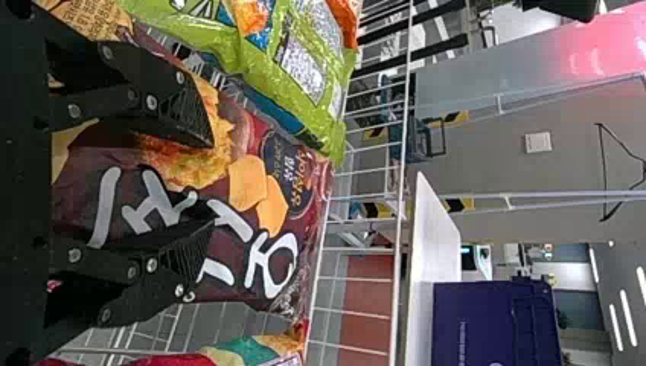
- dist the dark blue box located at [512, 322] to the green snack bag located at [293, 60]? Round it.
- 38 in
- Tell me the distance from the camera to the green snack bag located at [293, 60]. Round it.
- 11 in
